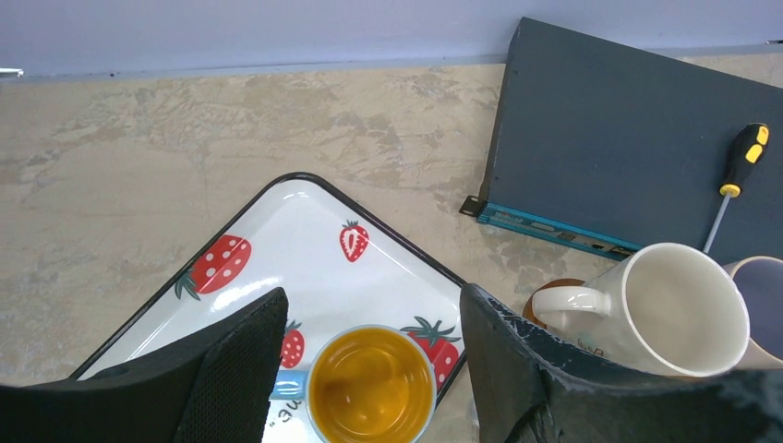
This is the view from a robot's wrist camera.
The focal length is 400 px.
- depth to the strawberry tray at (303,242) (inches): 16.2
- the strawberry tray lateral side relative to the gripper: left
